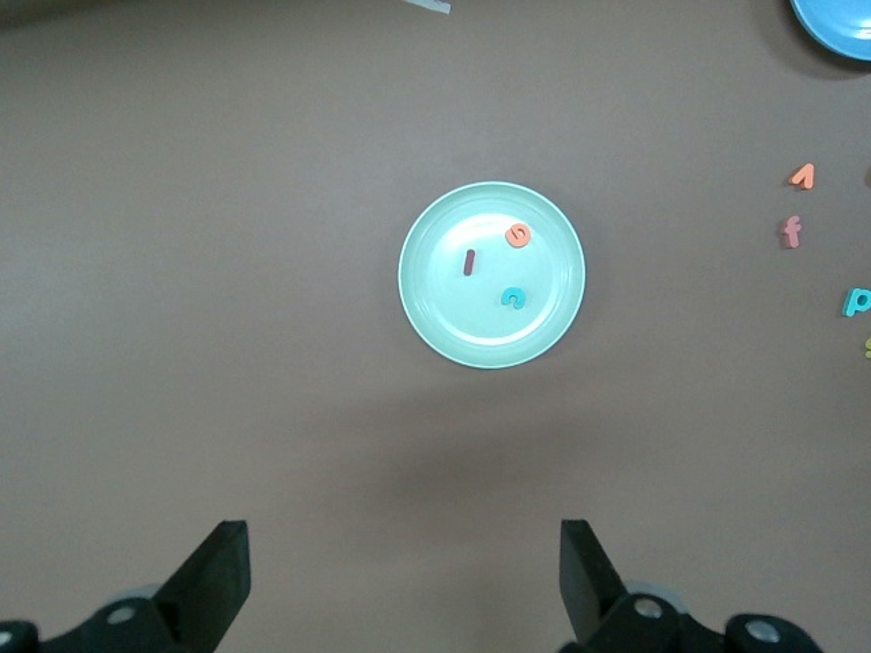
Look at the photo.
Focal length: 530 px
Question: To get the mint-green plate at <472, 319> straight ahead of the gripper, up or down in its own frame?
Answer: In the gripper's own frame, pointing straight at the mint-green plate at <472, 319> requires the gripper to move up.

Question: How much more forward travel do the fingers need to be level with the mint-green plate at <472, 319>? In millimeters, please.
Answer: 423 mm.

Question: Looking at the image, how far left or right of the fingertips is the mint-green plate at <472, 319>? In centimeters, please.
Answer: Roughly 5 cm right for the mint-green plate at <472, 319>.

